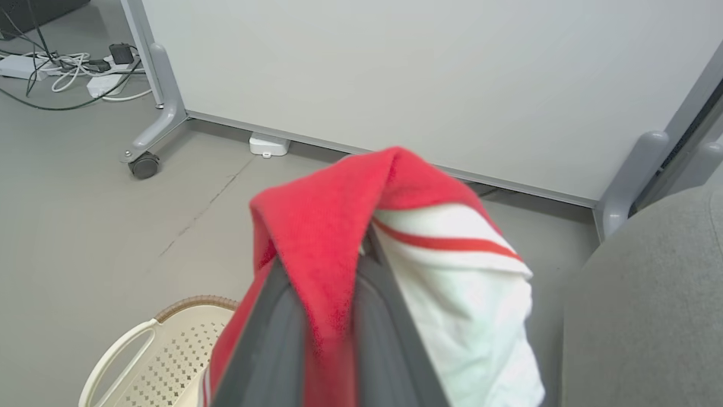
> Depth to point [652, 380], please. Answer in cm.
28.9 centimetres
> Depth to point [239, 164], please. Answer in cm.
85.2 centimetres
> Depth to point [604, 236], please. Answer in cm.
67.9 centimetres
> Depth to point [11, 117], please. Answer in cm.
95.0 centimetres
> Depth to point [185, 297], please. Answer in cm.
61.1 centimetres
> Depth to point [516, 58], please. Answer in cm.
57.1 centimetres
